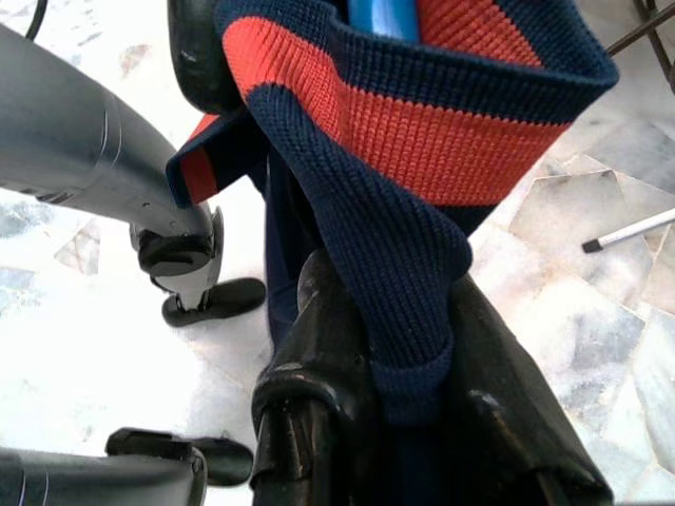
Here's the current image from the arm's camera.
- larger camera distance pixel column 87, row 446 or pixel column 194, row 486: Pixel column 87, row 446.
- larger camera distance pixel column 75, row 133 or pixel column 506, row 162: Pixel column 75, row 133.
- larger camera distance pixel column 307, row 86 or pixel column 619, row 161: Pixel column 619, row 161.
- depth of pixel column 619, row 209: 0.970 m.
